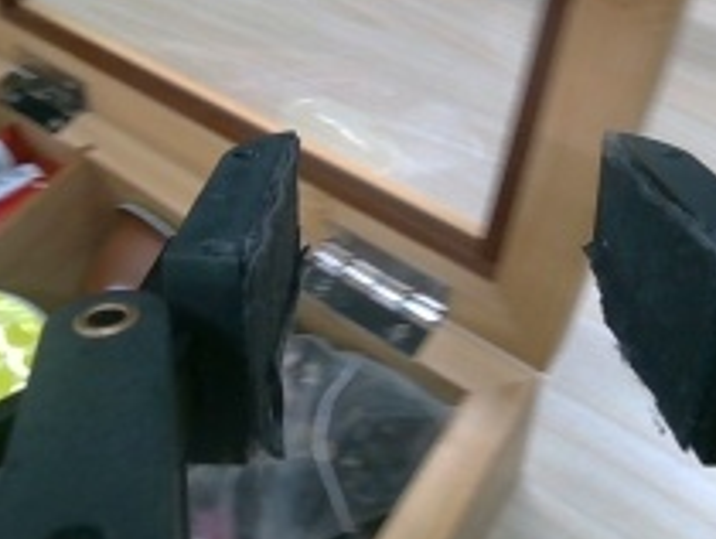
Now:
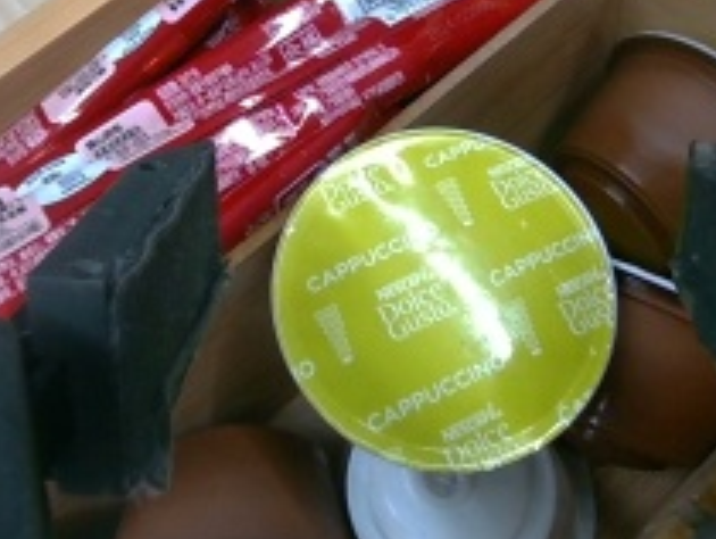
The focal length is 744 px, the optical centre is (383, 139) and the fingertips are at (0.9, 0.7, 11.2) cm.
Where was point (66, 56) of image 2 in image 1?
out of view
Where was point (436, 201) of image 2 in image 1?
out of view
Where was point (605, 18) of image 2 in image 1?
[97, 199]
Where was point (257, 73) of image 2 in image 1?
out of view
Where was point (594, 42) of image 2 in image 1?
[97, 215]
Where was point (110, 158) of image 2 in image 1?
out of view
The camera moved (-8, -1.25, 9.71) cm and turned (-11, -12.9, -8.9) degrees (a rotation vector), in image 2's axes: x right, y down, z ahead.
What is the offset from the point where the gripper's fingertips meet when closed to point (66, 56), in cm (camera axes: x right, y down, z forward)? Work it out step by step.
In image 1: out of view, so can't triangulate
Depth ≈ 15.5 cm
Right of the camera = (x − centre x) × depth ÷ focal length = (66 − 383) × 15.5 ÷ 744 = -6.6 cm
Down from the camera = (y − centre y) × depth ÷ focal length = (56 − 139) × 15.5 ÷ 744 = -1.7 cm
From the fingertips = (right, down, depth) − fingertips = (-6.6, -1.7, 15.5) − (0.9, 0.7, 11.2) = (-7.5, -2.4, 4.3) cm
Would closing now pinch that exact spot? no
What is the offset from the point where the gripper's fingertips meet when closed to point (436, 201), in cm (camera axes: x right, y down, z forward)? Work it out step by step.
In image 1: out of view, so can't triangulate
Depth ≈ 11.9 cm
Right of the camera = (x − centre x) × depth ÷ focal length = (436 − 383) × 11.9 ÷ 744 = 0.8 cm
Down from the camera = (y − centre y) × depth ÷ focal length = (201 − 139) × 11.9 ÷ 744 = 1.0 cm
From the fingertips = (right, down, depth) − fingertips = (0.8, 1.0, 11.9) − (0.9, 0.7, 11.2) = (-0.1, 0.3, 0.7) cm
Would closing now pinch that exact spot? maybe
